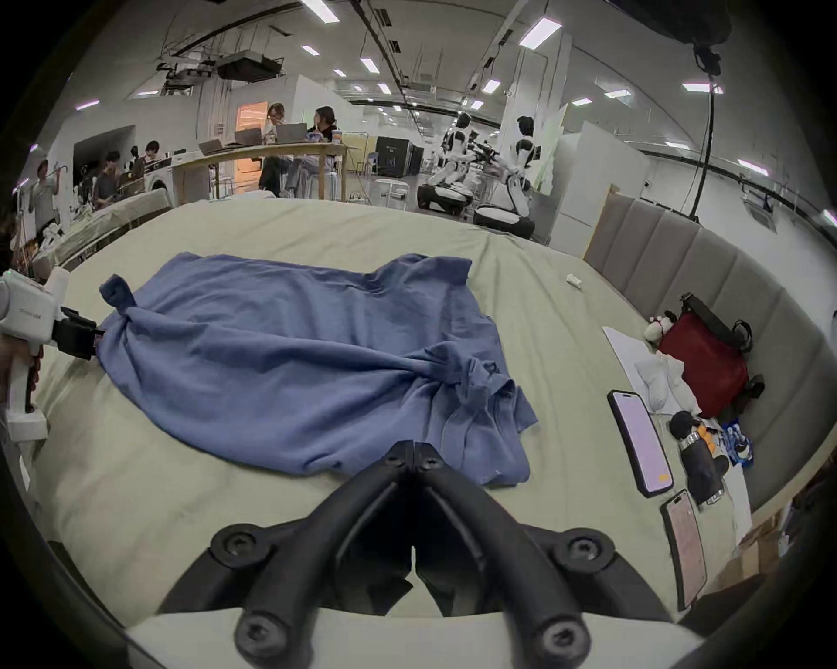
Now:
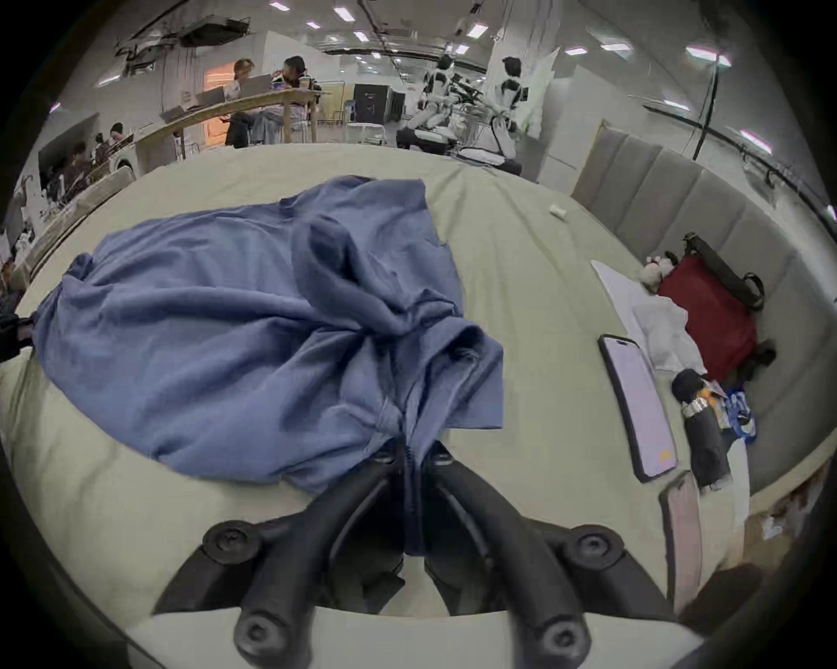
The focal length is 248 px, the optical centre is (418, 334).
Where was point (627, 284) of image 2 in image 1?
[633, 344]
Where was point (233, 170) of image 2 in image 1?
[286, 224]
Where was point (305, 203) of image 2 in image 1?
[384, 279]
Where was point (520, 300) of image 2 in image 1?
[550, 367]
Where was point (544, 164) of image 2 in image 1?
[555, 220]
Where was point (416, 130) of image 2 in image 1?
[436, 187]
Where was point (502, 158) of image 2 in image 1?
[517, 217]
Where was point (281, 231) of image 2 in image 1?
[369, 304]
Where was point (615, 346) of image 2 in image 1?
[621, 398]
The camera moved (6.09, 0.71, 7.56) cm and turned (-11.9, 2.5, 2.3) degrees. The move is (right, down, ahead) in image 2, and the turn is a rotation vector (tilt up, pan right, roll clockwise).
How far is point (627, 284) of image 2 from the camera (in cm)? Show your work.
Same point in image 1: (633, 344)
Lens distortion: too large to triangulate
Depth ≈ 34.2 cm
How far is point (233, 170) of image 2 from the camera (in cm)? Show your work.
Same point in image 1: (286, 224)
Lens distortion: too large to triangulate
Depth ≈ 40.5 cm
